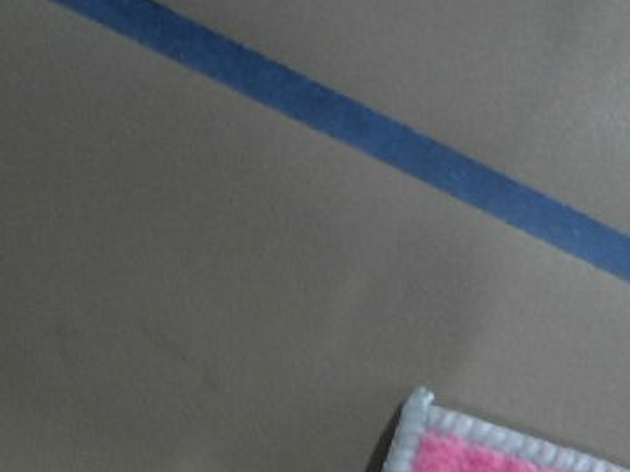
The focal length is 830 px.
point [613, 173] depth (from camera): 197 mm
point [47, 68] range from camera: 191 mm
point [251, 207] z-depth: 191 mm
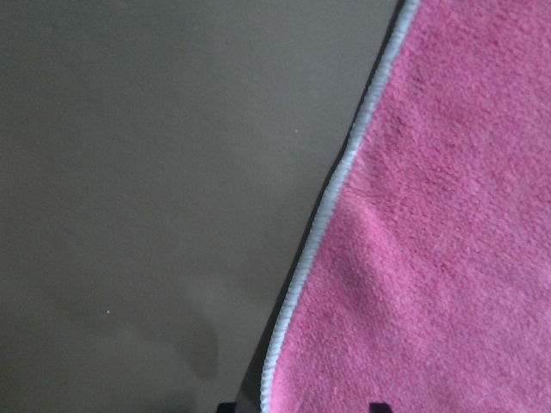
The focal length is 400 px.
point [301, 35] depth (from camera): 166 mm
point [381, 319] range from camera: 177 mm
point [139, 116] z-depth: 164 mm
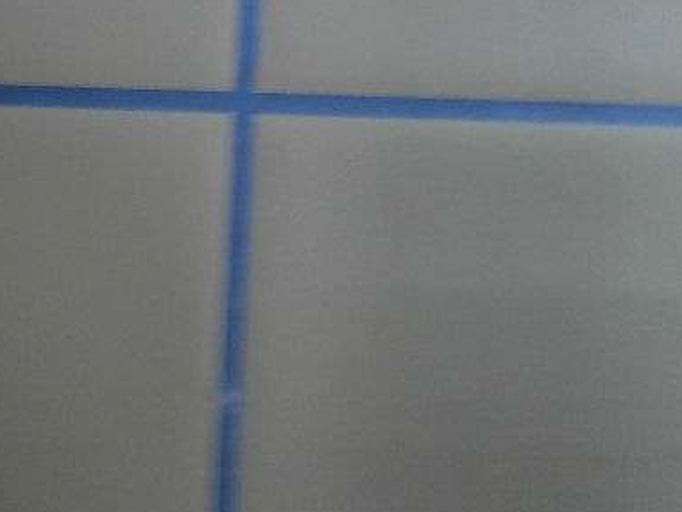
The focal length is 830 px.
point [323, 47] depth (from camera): 370 mm
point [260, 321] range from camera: 378 mm
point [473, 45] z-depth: 379 mm
